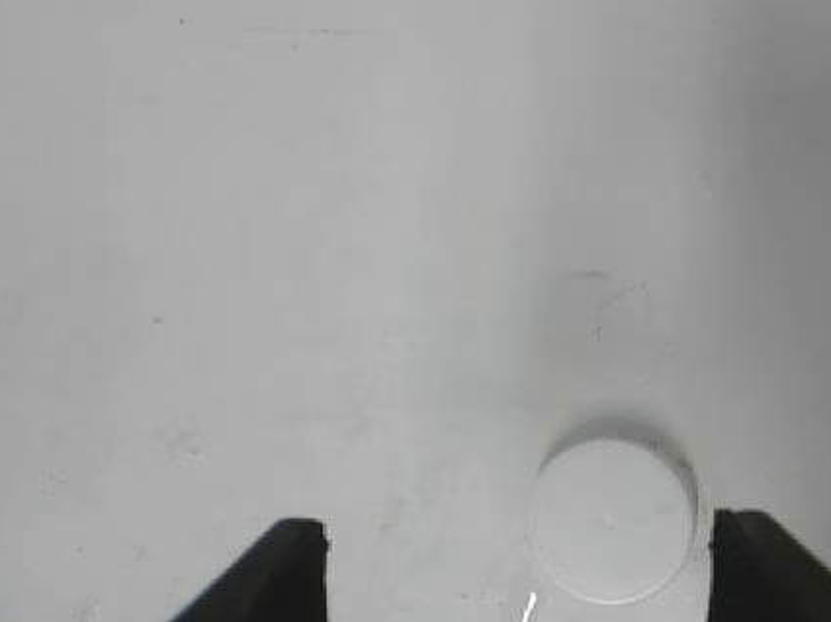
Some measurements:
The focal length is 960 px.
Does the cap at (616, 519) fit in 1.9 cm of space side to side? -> no
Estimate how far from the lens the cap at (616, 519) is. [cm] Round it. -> 22 cm
